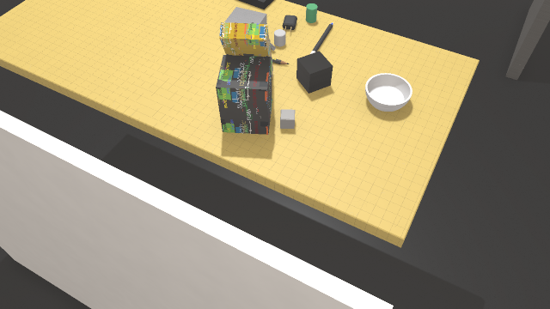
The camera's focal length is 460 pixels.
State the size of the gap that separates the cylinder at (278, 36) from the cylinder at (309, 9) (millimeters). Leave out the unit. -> 92
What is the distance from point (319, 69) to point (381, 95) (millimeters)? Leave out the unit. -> 142
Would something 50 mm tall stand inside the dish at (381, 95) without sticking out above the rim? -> Nope
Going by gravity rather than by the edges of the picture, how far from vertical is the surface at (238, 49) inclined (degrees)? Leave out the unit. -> 29
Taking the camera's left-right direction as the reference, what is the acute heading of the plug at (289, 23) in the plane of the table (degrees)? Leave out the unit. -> 80
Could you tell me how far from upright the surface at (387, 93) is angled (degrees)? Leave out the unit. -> 90
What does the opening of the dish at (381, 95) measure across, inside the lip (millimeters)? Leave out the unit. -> 86
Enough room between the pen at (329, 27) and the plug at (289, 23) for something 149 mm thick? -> Nope
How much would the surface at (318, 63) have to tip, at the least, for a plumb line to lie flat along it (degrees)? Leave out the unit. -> 90
